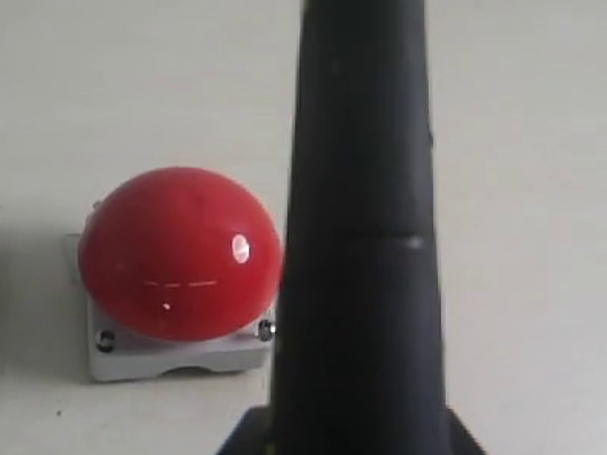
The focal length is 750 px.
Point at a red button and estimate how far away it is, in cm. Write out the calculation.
Position in the image: (182, 252)
Edge pixels: (179, 168), (179, 340)
Size in the image = 340 - 168 = 172 px
Actual size ≈ 7.7 cm
Depth = focal length · actual size / size in the image = 750 · 7.7 / 172 = 33.6 cm
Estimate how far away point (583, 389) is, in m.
0.427
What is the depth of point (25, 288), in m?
0.362
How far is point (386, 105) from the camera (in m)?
0.094
